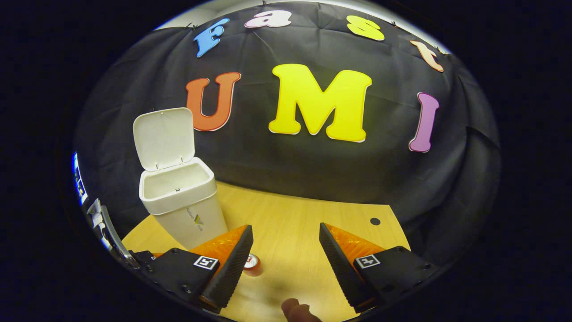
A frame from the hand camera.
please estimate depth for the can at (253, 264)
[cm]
25.9 cm
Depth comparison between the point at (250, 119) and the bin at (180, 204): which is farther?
the point at (250, 119)
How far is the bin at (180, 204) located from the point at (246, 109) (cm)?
44.4 cm
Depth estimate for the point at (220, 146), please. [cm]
59.8 cm
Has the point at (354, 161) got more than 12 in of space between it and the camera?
yes
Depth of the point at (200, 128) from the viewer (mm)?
576 mm
